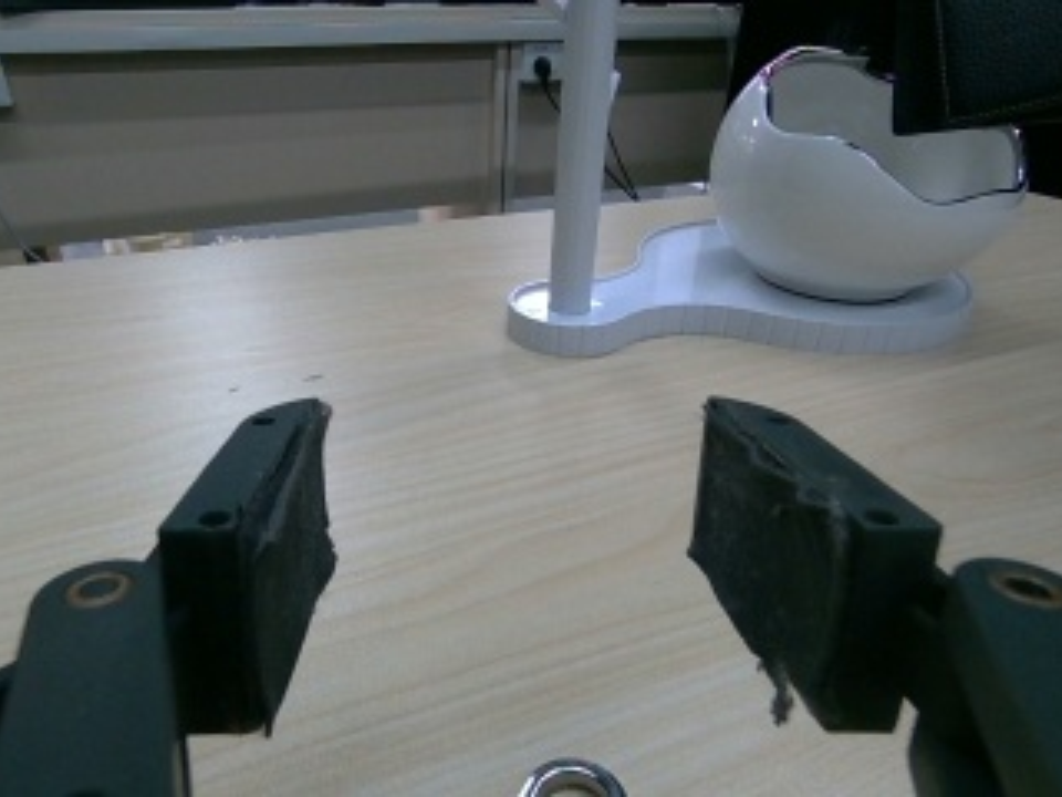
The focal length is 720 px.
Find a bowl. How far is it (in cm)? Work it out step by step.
Position in the image: (837, 200)
Edge pixels: (722, 129), (983, 245)
Span in pixels = sqrt((983 - 722)**2 + (245 - 129)**2) = 286 px
Real span ~ 12.5 cm
Depth = focal length * real span / span in pixels = 720 * 12.5 / 286 = 31.5 cm
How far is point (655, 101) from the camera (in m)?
1.794
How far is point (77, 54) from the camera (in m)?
1.326
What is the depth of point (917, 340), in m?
0.329
